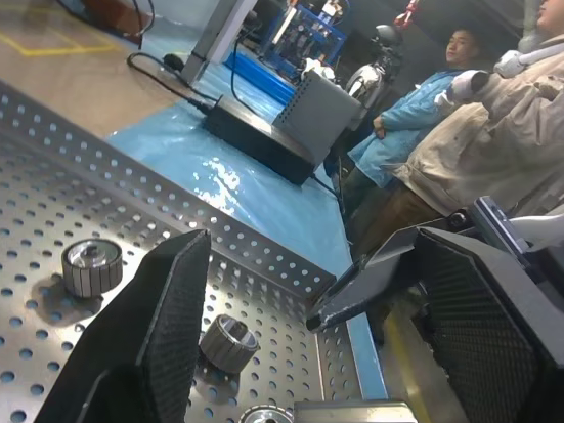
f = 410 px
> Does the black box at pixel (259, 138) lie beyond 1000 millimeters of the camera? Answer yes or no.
No.
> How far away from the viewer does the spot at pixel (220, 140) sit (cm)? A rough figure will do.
68 centimeters.
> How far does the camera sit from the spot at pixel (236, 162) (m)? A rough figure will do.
0.62 meters.
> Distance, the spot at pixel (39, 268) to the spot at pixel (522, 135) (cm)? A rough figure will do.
110 centimeters.
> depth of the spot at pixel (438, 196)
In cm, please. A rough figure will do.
119 centimeters.
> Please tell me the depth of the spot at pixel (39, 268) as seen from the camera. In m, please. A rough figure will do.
0.24 meters.
